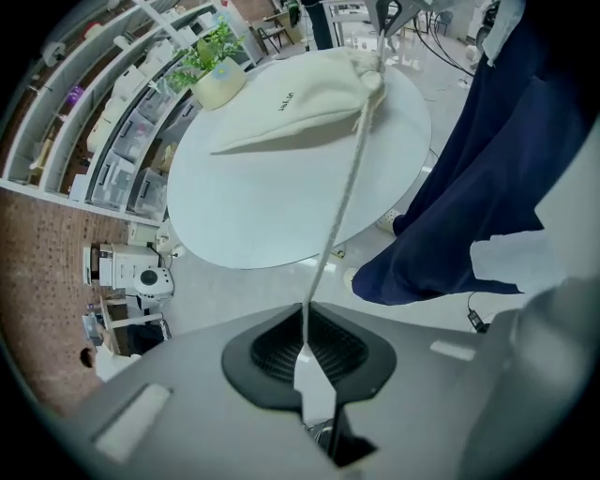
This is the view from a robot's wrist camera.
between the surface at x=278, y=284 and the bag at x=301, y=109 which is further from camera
The surface at x=278, y=284 is the farther one.
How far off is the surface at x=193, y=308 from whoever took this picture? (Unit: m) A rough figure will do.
I'd say 1.02 metres.
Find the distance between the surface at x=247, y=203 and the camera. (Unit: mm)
Its depth is about 160 millimetres.
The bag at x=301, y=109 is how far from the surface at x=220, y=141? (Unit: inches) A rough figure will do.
roughly 6 inches
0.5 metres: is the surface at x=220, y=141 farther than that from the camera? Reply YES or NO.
NO
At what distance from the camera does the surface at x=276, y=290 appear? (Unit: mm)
It's 827 millimetres away.
